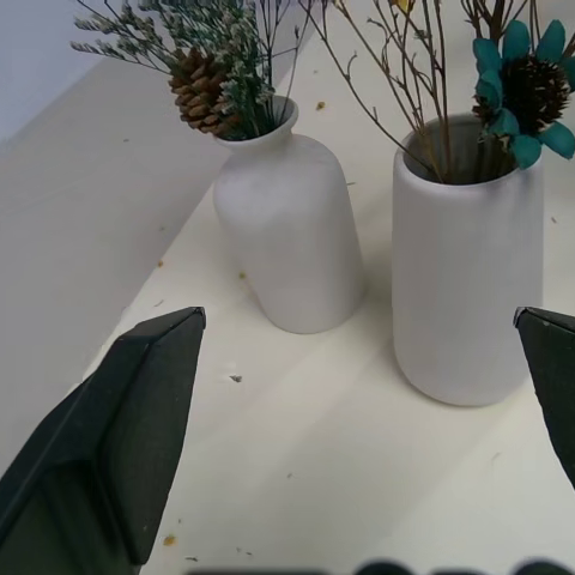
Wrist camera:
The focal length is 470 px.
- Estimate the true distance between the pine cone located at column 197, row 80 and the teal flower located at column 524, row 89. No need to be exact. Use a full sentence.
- The pine cone located at column 197, row 80 and the teal flower located at column 524, row 89 are 127 millimetres apart.
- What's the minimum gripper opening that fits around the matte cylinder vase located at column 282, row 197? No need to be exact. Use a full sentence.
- A gripper closing on the matte cylinder vase located at column 282, row 197 needs an opening of about 69 millimetres.
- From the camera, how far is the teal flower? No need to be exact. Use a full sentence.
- From where the picture was taken, the teal flower is about 146 millimetres away.
